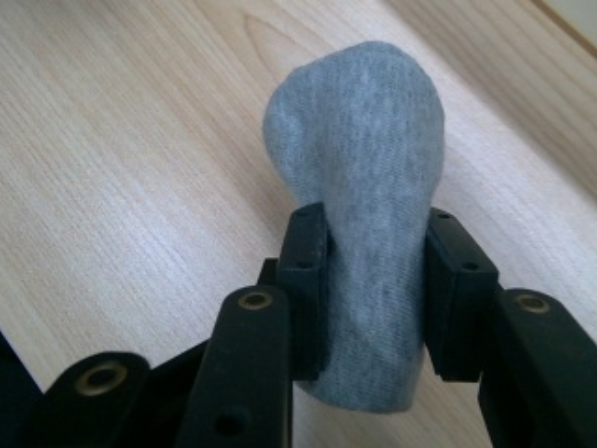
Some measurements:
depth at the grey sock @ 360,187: 81 mm
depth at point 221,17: 161 mm
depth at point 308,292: 74 mm
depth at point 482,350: 73 mm
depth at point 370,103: 79 mm
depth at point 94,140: 157 mm
